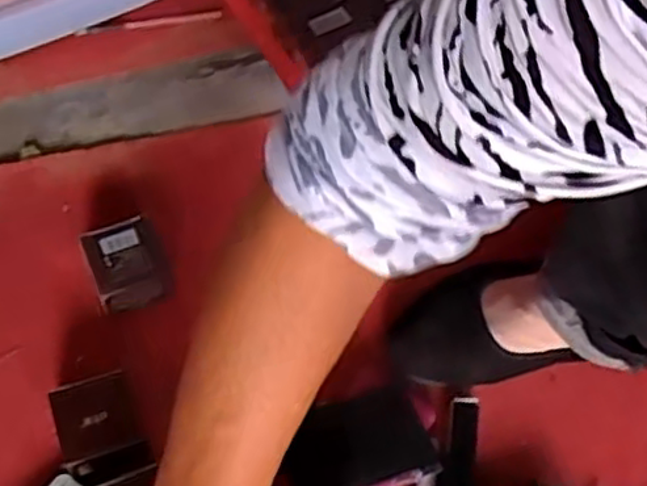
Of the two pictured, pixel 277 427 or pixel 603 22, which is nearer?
pixel 603 22

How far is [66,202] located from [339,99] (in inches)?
15.56

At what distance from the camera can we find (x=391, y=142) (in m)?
0.275

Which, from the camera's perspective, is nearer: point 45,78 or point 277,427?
point 277,427

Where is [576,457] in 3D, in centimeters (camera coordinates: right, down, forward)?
(17.8, 15.3, 57.9)

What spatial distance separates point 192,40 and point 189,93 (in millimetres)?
68

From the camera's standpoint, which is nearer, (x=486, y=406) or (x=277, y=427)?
(x=277, y=427)

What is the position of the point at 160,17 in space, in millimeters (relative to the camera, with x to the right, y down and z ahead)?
(-148, -202, 724)

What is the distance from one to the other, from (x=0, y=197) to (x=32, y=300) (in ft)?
0.302

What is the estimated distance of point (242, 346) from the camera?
1.028 ft

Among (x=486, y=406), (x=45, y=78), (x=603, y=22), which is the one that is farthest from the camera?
(x=45, y=78)

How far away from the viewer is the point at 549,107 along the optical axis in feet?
0.768

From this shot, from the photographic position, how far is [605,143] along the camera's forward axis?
238 mm

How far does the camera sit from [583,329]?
542 millimetres

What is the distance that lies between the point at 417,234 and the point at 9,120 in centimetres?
47.6

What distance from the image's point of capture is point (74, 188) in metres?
0.633

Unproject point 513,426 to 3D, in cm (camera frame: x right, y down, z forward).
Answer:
(13.4, 13.1, 58.1)

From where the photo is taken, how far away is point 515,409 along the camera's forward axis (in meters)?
0.583

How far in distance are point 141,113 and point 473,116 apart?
0.472 m

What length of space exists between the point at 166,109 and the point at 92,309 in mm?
187

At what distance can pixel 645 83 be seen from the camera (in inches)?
8.33

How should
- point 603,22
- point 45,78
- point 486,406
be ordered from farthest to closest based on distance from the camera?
point 45,78 → point 486,406 → point 603,22

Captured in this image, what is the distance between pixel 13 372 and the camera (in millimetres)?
559
